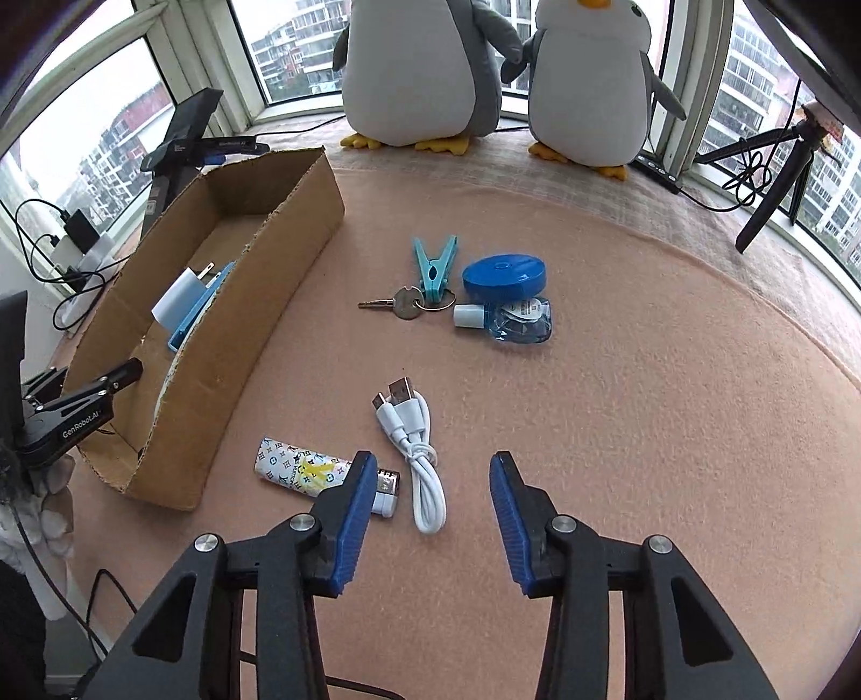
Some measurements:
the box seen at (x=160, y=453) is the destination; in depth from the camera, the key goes closer
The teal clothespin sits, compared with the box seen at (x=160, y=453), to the right in the photo.
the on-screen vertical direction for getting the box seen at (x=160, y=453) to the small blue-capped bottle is up
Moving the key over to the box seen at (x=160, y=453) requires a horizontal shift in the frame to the left.
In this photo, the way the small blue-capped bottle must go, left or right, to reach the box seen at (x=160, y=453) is left.
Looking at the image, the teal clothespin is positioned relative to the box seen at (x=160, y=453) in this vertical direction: up.
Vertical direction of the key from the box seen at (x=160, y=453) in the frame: up
